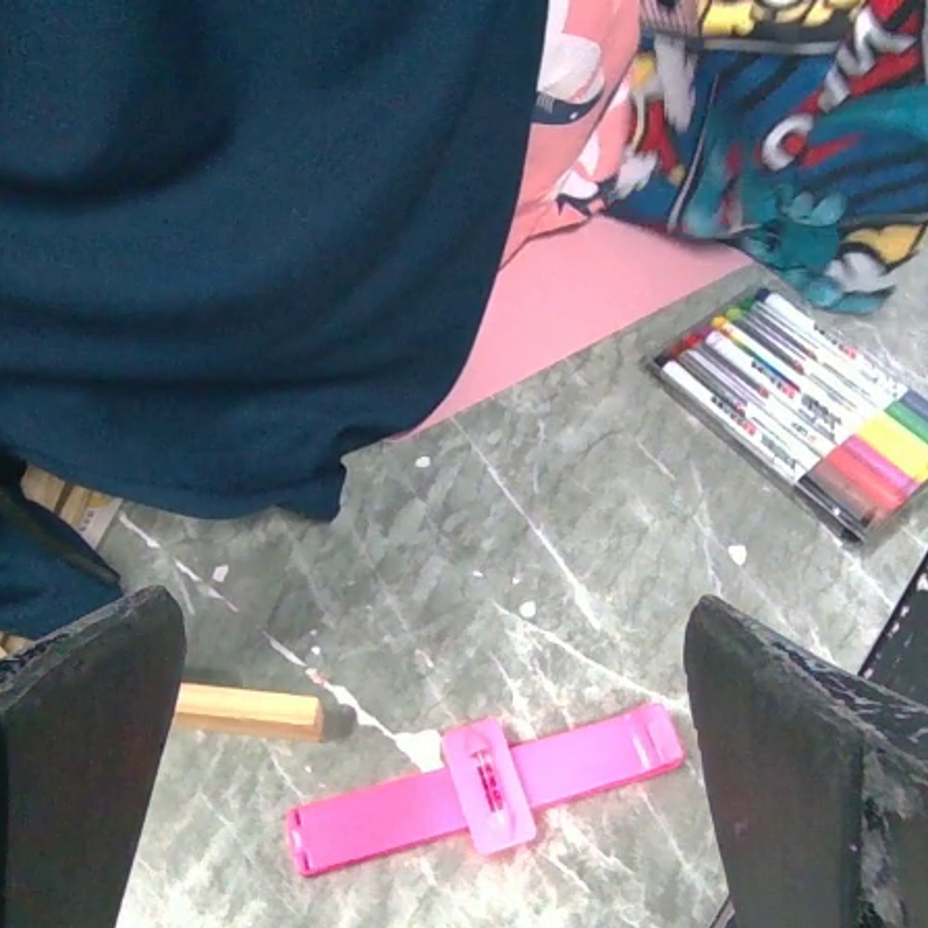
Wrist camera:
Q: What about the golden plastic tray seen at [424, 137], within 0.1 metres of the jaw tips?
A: I can't answer that: there isn't a golden plastic tray in the photo.
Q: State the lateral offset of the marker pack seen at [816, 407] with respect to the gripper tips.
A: 0.185 metres right
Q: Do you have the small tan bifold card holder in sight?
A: no
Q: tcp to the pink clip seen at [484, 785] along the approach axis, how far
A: 0.056 metres
